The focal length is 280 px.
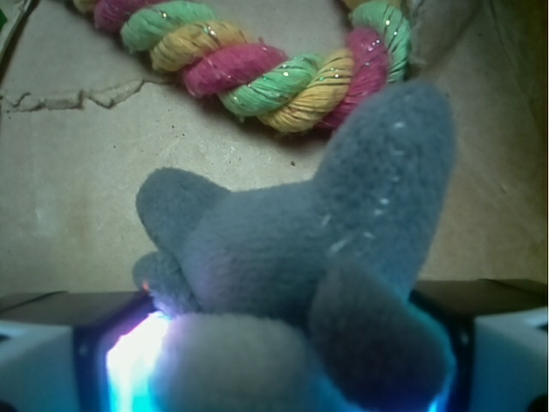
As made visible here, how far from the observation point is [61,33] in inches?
2.90

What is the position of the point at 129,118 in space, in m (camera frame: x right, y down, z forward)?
(-0.034, -0.023, 0.071)

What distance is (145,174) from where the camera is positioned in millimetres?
68

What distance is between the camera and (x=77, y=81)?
71mm

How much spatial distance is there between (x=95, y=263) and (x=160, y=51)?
5.1 centimetres

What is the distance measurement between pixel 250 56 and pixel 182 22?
1.8 cm

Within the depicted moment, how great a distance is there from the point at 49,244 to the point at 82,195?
0.01 m

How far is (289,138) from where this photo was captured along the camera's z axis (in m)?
0.07

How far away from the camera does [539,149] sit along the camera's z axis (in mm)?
74

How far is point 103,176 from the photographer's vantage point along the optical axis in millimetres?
67

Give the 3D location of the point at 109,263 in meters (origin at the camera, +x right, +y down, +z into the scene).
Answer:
(-0.035, 0.012, 0.064)

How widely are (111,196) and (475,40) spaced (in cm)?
11.4

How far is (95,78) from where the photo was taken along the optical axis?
72mm

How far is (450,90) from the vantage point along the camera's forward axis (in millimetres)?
77

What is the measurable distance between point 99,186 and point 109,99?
0.02m

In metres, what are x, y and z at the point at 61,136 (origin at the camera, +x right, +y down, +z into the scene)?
(-0.050, -0.018, 0.068)

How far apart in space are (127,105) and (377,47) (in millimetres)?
62

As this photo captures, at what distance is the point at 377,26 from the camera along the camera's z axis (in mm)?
62
